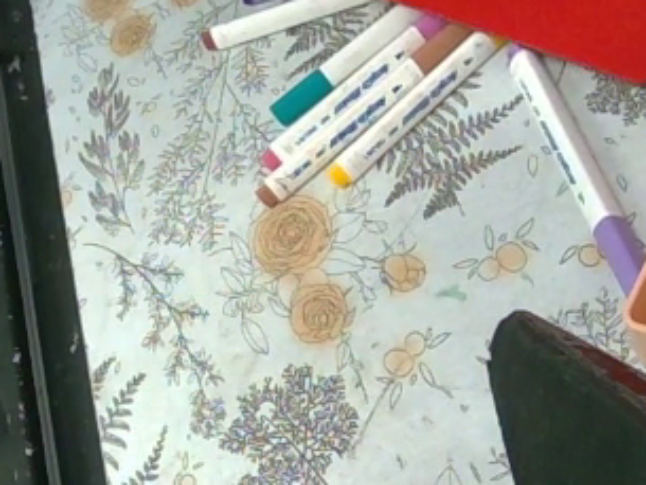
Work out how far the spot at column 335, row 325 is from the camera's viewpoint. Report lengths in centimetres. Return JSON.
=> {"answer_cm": 38.7}
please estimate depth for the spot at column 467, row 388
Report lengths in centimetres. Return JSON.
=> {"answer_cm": 35.6}
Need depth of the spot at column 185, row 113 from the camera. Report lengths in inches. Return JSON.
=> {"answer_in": 18.4}
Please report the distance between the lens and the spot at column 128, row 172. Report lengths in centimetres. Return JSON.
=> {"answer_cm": 46.6}
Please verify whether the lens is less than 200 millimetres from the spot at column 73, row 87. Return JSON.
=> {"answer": false}
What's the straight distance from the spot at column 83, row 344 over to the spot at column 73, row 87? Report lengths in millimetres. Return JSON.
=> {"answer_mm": 157}
